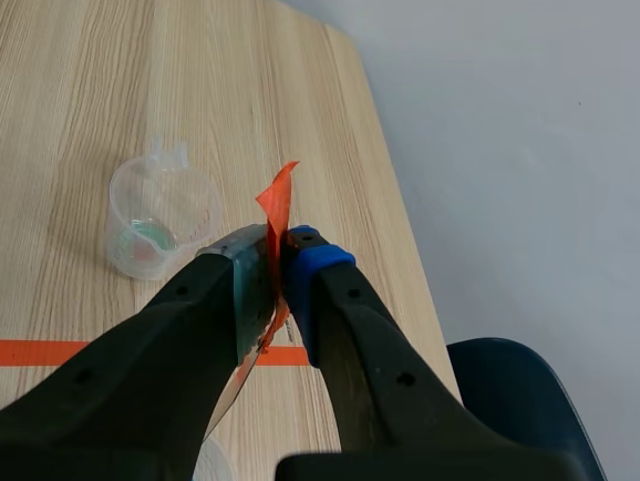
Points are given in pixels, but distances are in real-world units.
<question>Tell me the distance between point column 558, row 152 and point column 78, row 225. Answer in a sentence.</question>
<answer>The segment joining point column 558, row 152 and point column 78, row 225 has a length of 85.5 cm.</answer>
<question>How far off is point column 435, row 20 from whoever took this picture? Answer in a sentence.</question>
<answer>From where the picture was taken, point column 435, row 20 is about 79.3 cm away.</answer>
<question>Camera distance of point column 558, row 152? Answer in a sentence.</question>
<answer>The distance from the camera to point column 558, row 152 is 85.8 cm.</answer>
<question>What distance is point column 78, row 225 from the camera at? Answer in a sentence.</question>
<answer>Seen from the camera, point column 78, row 225 lies at a depth of 40.2 cm.</answer>
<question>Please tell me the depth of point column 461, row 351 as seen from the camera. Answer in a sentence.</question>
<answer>Point column 461, row 351 lies at roughly 61.1 cm from the camera.</answer>
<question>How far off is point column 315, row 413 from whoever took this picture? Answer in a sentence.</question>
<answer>From where the picture was taken, point column 315, row 413 is about 43.9 cm away.</answer>
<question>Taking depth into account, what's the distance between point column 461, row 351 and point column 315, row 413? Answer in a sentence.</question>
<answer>The distance from point column 461, row 351 to point column 315, row 413 is 26.7 cm.</answer>
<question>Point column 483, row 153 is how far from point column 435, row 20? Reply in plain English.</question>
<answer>Straight-line distance, point column 435, row 20 to point column 483, row 153: 29.1 cm.</answer>
